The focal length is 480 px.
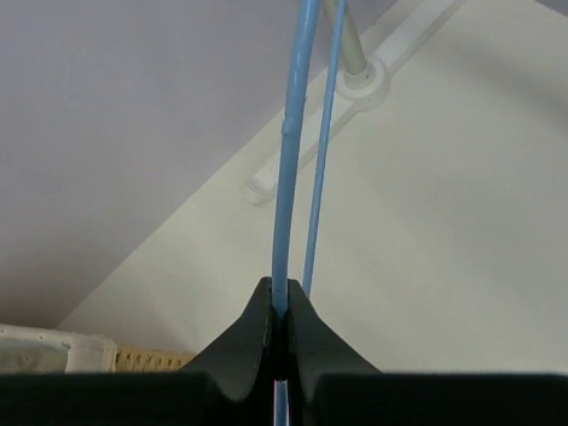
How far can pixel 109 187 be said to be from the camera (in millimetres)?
510

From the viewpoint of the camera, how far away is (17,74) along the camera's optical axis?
1.247 ft

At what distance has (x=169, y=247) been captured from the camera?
57.9 cm

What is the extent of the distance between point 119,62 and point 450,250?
0.352m

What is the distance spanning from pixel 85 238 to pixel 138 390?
1.795 feet

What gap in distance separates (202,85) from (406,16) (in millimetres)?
262

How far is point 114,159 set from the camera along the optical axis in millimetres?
490

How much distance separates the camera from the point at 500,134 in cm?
47.6

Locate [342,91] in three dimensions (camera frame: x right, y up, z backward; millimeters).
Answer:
(66, 138, -540)

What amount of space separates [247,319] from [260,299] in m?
0.016

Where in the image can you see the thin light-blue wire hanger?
(296, 118)

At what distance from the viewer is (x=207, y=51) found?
47.3 cm

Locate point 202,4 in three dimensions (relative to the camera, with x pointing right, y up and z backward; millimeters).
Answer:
(-75, 191, -439)

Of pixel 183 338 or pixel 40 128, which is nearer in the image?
pixel 40 128

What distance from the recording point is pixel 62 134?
43.7cm

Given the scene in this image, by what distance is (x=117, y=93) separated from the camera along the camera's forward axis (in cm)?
44.5

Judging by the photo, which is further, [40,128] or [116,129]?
[116,129]

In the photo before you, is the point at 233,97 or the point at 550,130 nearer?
the point at 550,130
